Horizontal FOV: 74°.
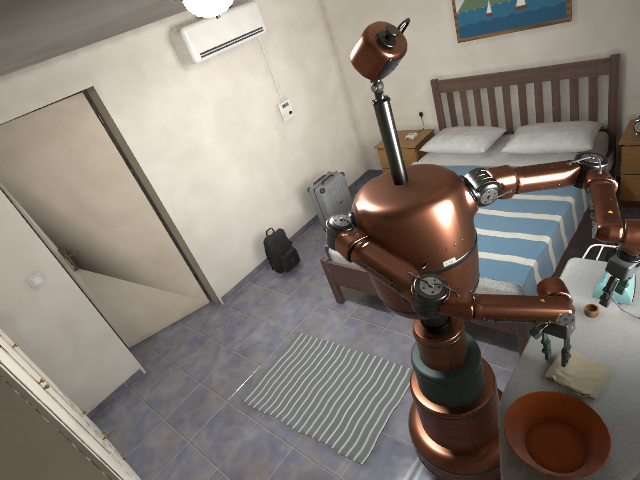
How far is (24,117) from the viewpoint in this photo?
285.8 centimetres

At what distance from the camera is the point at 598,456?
1064 mm

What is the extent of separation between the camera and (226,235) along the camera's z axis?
3.790m

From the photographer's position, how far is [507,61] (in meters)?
3.442

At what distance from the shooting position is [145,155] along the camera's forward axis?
316.9cm

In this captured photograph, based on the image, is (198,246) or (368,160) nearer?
(198,246)

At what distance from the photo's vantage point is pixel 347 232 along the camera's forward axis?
1372mm

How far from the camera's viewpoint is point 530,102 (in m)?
3.515

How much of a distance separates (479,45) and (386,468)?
3254 mm

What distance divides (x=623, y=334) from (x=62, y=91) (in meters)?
3.242

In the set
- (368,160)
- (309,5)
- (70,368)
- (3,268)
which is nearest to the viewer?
(3,268)

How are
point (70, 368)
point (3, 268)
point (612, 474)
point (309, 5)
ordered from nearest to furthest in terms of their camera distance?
point (612, 474) → point (3, 268) → point (70, 368) → point (309, 5)

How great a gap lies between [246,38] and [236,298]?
7.327 feet

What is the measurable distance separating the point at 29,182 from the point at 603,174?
341.1 cm

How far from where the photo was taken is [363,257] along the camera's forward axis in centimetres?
131.3

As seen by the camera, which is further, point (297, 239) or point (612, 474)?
point (297, 239)

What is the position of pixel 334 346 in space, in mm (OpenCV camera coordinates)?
(102, 749, 2959)

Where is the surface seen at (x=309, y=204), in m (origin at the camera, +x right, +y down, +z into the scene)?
(-0.112, -0.379, 4.497)

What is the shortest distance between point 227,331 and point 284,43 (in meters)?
2.690

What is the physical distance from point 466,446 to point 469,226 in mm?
1100

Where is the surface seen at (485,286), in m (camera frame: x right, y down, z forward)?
(0.908, 0.255, 2.308)

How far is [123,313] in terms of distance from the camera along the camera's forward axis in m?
3.625

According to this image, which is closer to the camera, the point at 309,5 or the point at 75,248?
the point at 75,248
